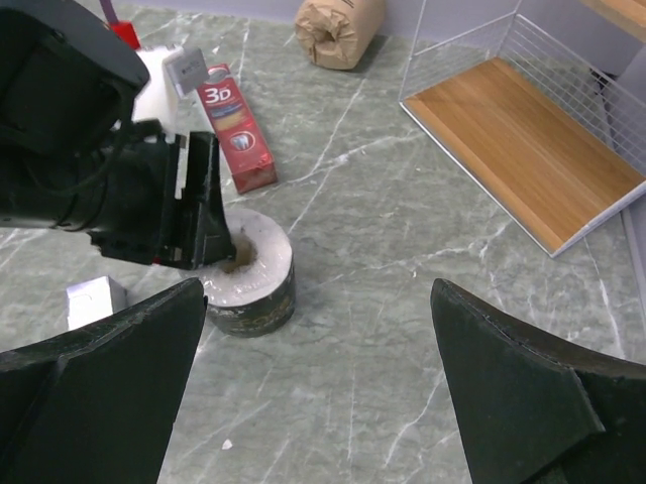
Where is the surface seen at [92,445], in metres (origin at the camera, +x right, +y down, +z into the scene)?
(-0.049, 0.042, 0.081)

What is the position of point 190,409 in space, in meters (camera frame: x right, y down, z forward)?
(-0.138, 0.168, 0.389)

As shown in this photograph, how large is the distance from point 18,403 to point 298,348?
36.8 cm

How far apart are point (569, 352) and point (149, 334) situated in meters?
0.100

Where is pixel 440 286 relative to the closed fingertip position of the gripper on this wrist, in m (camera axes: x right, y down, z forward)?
(0.044, -0.002, -0.011)

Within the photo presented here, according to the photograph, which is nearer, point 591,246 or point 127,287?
point 127,287

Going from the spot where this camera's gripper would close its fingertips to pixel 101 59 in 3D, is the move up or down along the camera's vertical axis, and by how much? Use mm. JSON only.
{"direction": "up", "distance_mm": 95}

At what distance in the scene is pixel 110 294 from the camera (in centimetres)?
40.2

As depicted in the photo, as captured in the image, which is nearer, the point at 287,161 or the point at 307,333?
the point at 307,333

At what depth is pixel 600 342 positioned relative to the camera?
0.431 m

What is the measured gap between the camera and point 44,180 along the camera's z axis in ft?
0.649

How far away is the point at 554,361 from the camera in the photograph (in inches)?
2.90

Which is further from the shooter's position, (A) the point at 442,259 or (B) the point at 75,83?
(A) the point at 442,259

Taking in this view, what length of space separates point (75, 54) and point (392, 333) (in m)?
0.365

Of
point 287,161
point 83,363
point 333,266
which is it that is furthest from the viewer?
point 287,161

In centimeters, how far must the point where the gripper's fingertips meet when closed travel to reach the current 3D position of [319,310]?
29.6

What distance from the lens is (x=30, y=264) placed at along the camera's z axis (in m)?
0.454

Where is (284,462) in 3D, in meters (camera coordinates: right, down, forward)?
(-0.044, 0.210, 0.370)

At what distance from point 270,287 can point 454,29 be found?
553mm

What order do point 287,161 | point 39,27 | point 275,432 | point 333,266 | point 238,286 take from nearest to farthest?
point 39,27 < point 238,286 < point 275,432 < point 333,266 < point 287,161

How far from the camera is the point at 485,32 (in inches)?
25.05

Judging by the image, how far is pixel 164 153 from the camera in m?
0.262

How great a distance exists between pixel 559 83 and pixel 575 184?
0.205 m

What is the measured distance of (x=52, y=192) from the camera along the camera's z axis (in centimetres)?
19.9

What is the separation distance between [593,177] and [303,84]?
0.425 m

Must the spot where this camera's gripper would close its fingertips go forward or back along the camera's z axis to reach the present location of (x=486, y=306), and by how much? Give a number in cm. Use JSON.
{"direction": "back", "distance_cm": 3.6}

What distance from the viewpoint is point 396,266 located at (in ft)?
1.527
